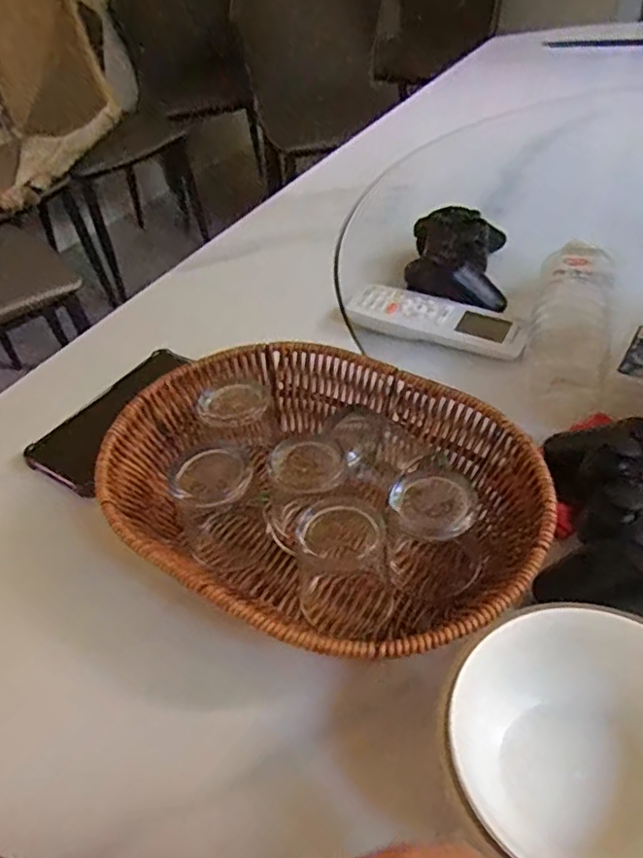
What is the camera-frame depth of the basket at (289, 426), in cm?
38.2
